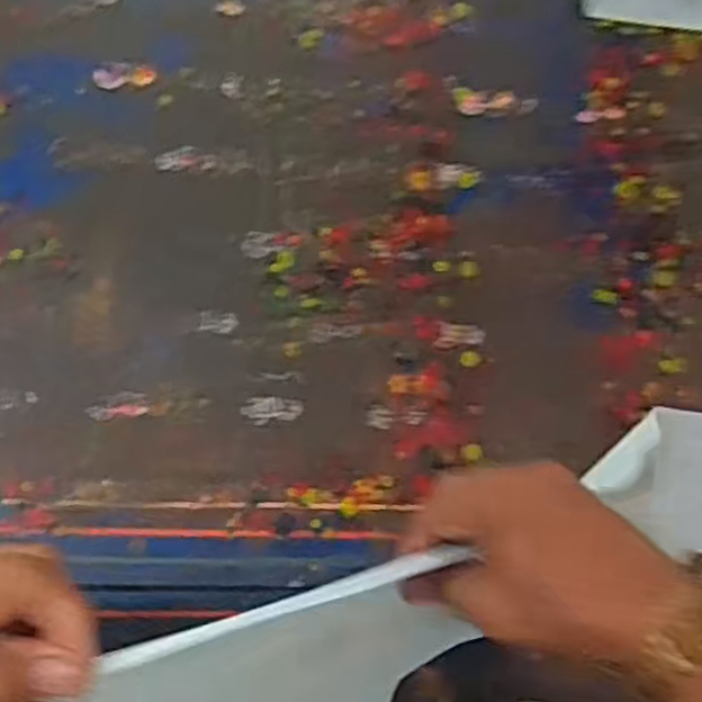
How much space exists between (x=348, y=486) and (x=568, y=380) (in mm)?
153

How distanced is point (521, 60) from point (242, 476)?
331 mm

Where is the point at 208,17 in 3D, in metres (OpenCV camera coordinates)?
(-0.092, -0.200, 0.543)

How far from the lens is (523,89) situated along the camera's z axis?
590 mm

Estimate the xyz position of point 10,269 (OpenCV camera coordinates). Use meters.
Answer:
(-0.196, -0.046, 0.464)

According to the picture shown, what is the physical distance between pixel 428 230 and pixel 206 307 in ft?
0.485

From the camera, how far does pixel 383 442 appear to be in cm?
49.4

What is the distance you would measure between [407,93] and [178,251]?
18.2cm

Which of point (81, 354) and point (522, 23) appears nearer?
point (81, 354)

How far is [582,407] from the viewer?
0.530 meters

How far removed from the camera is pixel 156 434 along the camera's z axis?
46.0 cm

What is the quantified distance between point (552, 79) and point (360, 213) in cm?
16.5

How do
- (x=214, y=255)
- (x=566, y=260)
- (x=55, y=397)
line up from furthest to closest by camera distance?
1. (x=566, y=260)
2. (x=214, y=255)
3. (x=55, y=397)

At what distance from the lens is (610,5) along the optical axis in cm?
61.5

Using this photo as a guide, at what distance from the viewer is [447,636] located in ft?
1.528

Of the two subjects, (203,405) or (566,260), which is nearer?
(203,405)

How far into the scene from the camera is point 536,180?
56.9 centimetres

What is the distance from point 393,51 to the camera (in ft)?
1.883

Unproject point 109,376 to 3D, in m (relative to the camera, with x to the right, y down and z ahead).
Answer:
(-0.140, 0.015, 0.462)

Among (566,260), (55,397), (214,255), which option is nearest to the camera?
(55,397)

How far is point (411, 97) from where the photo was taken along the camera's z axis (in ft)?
1.860

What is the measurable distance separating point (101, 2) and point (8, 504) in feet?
1.014

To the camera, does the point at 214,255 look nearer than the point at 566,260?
Yes
